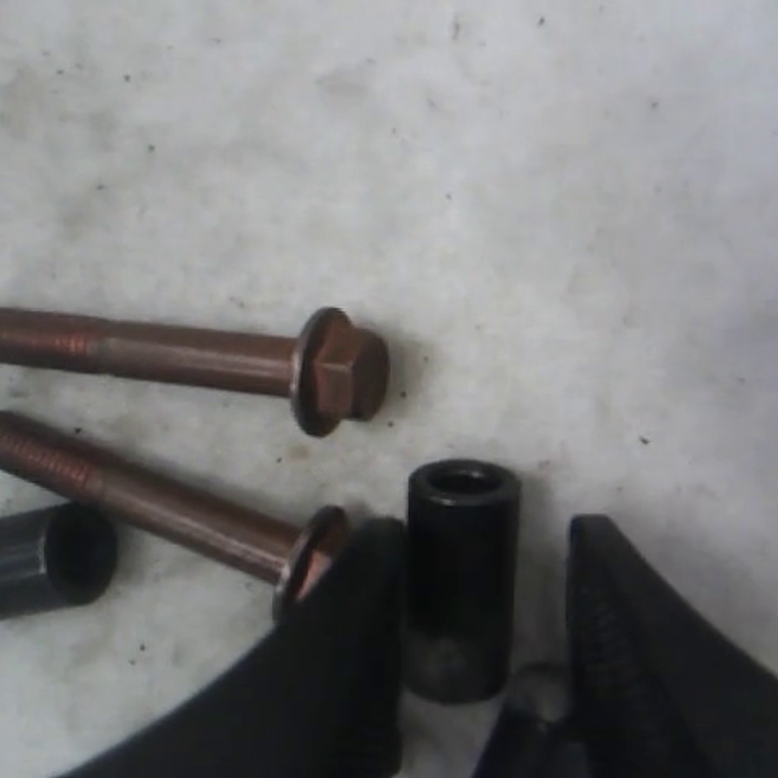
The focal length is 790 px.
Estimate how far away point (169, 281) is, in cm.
13.6
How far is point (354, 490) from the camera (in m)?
0.136
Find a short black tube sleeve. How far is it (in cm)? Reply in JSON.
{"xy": [461, 569], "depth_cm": 11.8}
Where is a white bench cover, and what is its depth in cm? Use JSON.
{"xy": [746, 242], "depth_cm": 11.9}
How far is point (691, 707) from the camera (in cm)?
7.0
